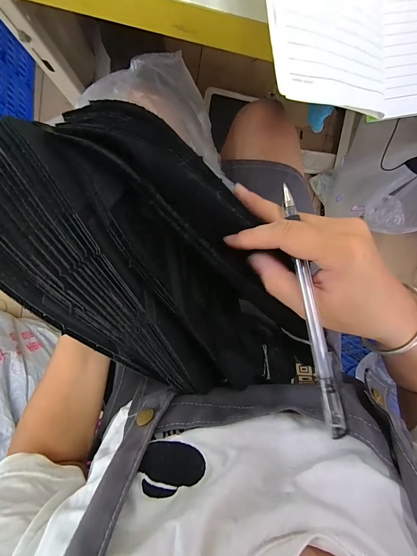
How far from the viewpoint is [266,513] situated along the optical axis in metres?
0.149

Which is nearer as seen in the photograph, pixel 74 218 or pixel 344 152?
pixel 74 218

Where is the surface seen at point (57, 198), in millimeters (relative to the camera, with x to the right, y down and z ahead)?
(-92, -48, 165)

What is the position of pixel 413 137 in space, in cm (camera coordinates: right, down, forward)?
(42.4, -28.9, 54.6)

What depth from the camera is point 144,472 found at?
17.6 cm

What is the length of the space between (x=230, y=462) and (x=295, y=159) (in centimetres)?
37.5

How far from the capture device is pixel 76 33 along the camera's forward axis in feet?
2.108

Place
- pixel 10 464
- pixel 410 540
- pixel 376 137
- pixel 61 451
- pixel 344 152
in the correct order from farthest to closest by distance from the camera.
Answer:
pixel 344 152 > pixel 376 137 > pixel 61 451 > pixel 10 464 > pixel 410 540

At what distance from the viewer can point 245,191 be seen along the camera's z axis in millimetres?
204

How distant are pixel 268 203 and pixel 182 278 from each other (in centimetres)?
8.7

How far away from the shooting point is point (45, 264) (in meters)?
0.163

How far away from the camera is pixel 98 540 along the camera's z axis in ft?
0.467

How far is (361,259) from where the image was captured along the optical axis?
151 millimetres

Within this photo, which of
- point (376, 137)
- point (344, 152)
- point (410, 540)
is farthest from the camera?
point (344, 152)

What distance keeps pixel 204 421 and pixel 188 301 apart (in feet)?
0.308

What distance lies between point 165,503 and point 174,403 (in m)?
0.072

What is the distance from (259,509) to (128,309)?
0.147m

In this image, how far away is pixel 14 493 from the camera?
0.208 meters

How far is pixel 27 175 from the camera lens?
0.528 feet

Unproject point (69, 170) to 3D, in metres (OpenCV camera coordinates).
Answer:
(-0.090, -0.069, 0.175)

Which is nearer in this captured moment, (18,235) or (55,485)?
(18,235)

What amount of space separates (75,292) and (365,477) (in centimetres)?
22.8

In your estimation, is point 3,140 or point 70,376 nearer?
point 3,140
